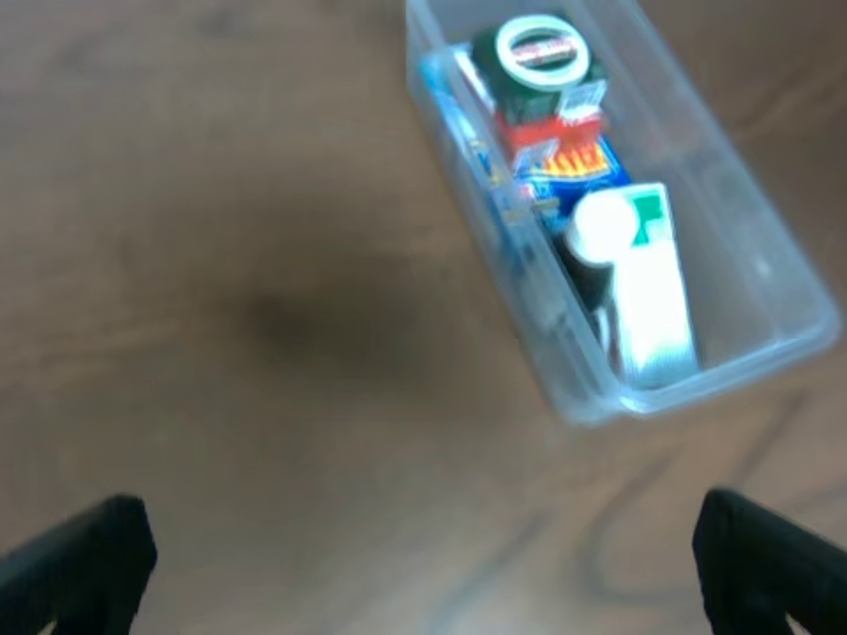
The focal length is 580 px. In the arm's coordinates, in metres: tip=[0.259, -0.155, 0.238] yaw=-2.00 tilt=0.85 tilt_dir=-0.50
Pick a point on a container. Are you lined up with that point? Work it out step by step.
Container: at (761, 302)
Spot straight below the gripper: (370, 543)
Gap right in the image ≈ 0.212 m
Gap up in the image ≈ 0.127 m
Image right, in the arm's axes = (cos(yaw), sin(yaw)) = (cos(-2.00), sin(-2.00)) = (-0.416, -0.909)
Image up, in the arm's axes = (-sin(yaw), cos(yaw)) = (0.909, -0.416)
Move = gap right · image right + gap up · image up = 0.212 · (-0.416, -0.909) + 0.127 · (0.909, -0.416) = (0.027, -0.246) m
Goal = tip + move = (0.259, -0.155) + (0.027, -0.246) = (0.286, -0.401) m
Length of the move = √(0.027² + (-0.246)²) = 0.247 m
Lined up (within 0.02 m)? 0.247 ≥ 0.02, so no
